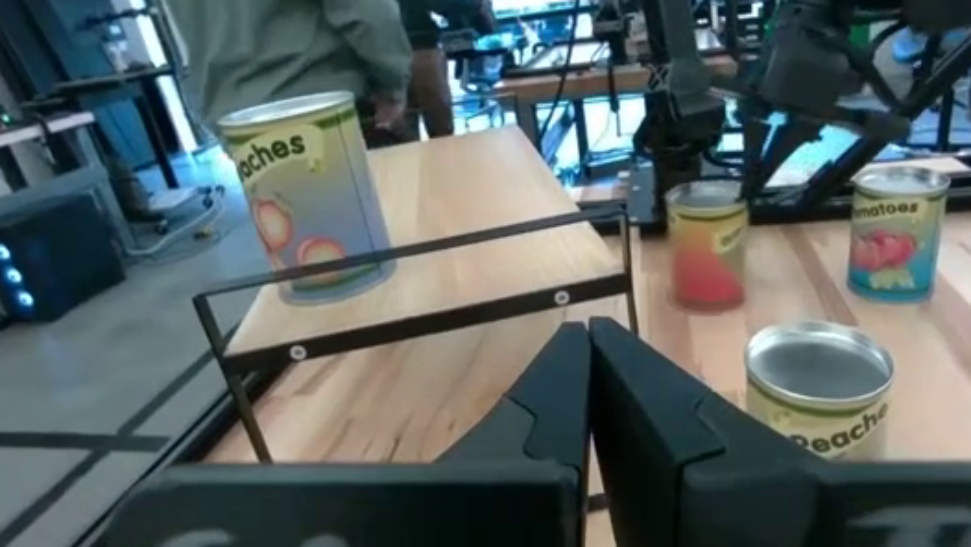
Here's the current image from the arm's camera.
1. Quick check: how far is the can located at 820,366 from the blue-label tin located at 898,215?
Somewhere around 9.5 inches.
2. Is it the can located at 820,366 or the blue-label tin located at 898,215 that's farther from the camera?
The blue-label tin is the more distant one.
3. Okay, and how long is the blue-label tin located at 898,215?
Looks like 4.3 inches.
